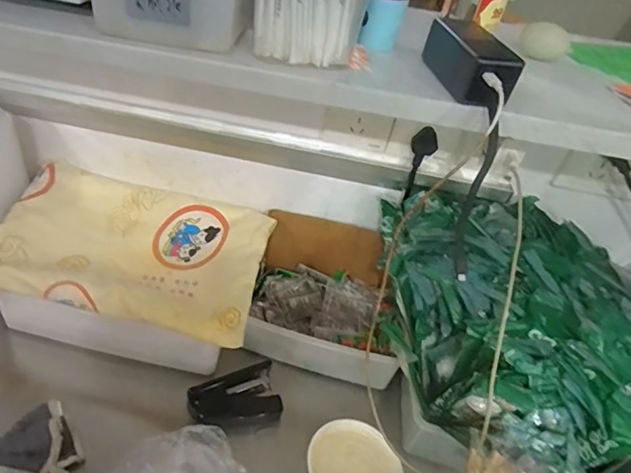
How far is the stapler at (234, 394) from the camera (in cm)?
64.2
